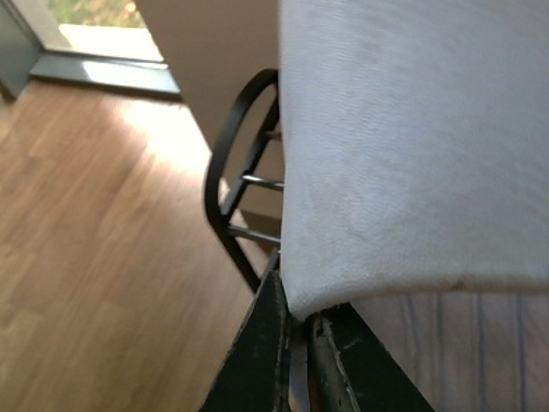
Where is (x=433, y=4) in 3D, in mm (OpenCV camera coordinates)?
(26, -33, 91)

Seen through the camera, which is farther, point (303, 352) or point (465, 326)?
point (465, 326)

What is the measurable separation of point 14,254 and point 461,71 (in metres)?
1.297

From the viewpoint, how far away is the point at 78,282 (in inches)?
45.08

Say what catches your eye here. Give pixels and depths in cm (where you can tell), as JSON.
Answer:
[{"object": "shoe rack", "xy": [232, 172]}, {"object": "white slipper", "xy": [477, 88], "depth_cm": 8.4}]

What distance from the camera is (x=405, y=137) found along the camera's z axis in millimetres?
82

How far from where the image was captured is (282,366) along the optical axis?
0.075 metres

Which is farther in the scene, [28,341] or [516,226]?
[28,341]

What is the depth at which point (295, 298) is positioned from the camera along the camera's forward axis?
84 mm

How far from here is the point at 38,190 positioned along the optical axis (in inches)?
52.23

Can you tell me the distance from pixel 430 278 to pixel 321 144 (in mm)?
25

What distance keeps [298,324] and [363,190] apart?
22mm

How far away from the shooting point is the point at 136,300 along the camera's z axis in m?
1.092

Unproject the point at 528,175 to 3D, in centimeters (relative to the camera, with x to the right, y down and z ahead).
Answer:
(3.6, -0.4, 7.9)

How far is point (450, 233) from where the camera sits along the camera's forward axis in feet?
0.255

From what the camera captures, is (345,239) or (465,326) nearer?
(345,239)

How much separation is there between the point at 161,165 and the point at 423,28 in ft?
4.052

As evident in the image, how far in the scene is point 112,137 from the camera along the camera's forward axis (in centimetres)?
137.9
